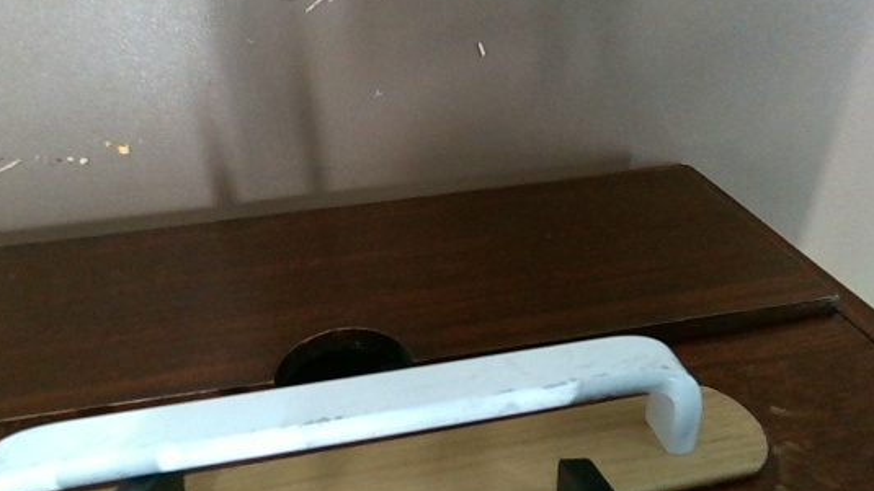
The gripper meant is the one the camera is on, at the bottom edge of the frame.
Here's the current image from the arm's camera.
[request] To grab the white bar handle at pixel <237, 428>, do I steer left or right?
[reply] Left.
